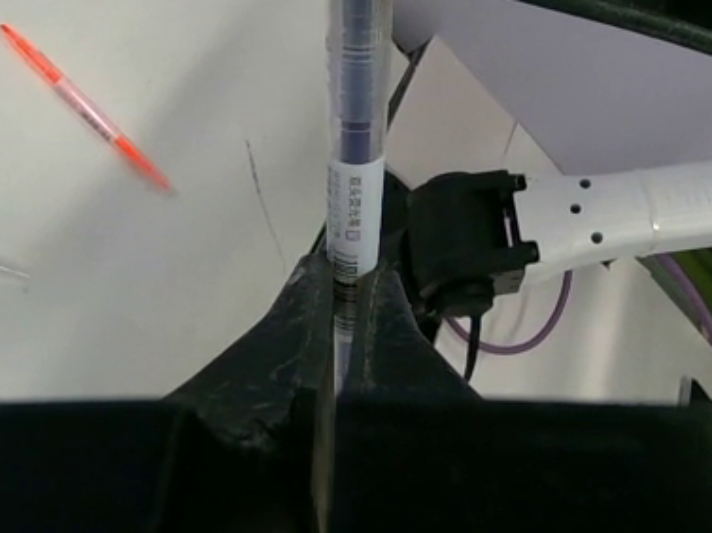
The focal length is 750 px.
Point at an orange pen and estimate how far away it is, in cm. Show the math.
Position in the image: (31, 53)
Opposite edges: (1, 24), (167, 190)
Apparent size = sqrt((167 - 1)^2 + (190 - 24)^2) = 235 px
Actual size ≈ 13.9 cm
Distance = focal length * actual size / apparent size = 750 * 13.9 / 235 = 44.4 cm
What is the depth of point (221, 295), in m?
0.48
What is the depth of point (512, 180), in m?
0.47
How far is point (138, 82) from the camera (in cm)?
49.7
